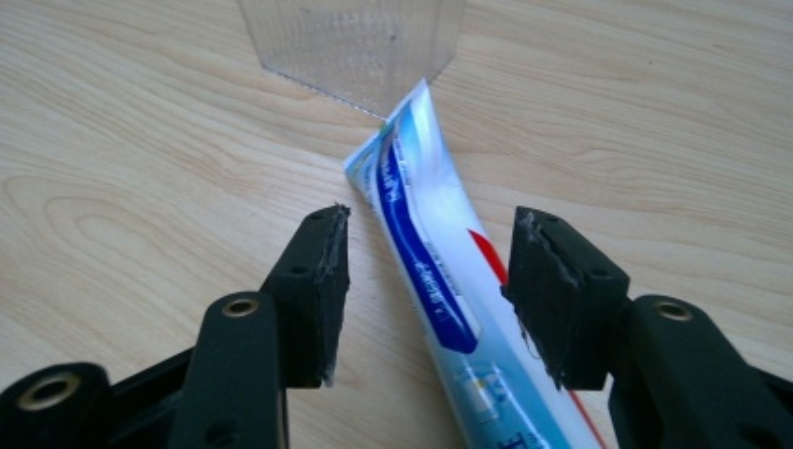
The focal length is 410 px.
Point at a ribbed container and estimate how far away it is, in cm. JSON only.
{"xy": [360, 49], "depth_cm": 19.7}
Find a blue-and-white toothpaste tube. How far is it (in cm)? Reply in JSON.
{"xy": [517, 414], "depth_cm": 10.7}
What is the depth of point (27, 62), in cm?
25.5
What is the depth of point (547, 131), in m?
0.222
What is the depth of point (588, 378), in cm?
7.7
